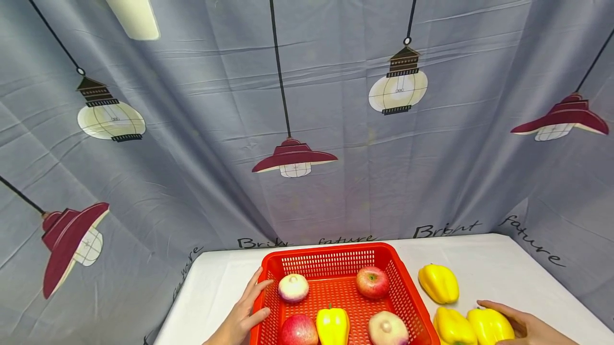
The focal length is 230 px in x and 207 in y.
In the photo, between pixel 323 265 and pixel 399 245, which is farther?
pixel 399 245

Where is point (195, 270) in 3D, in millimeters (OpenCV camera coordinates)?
(-331, 339, 702)

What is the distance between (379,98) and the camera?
0.472m

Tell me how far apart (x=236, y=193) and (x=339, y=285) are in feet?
1.293

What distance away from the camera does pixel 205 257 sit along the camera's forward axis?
75.1 cm

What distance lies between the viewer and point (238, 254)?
2.444 ft

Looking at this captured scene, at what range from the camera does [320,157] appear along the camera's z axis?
542 mm

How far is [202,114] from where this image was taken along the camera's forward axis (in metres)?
0.455

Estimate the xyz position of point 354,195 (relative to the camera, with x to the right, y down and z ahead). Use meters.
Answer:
(0.145, 0.069, 0.622)

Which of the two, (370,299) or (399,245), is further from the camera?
(399,245)

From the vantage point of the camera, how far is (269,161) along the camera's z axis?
1.740ft

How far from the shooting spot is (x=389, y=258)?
57.6cm

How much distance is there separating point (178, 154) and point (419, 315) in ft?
2.009

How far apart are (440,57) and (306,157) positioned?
34.4cm

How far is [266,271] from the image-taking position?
571 mm

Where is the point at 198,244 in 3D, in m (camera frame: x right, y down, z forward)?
(-0.335, 0.256, 0.727)

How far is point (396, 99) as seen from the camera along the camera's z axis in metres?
0.474

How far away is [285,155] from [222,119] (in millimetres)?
160

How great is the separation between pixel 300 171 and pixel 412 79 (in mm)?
323

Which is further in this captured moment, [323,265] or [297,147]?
[323,265]

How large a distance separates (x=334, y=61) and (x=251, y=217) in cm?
48.8

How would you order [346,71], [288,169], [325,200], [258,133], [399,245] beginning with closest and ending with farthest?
[346,71] < [258,133] < [288,169] < [325,200] < [399,245]

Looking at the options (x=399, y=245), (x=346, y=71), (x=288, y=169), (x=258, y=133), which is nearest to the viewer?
(x=346, y=71)
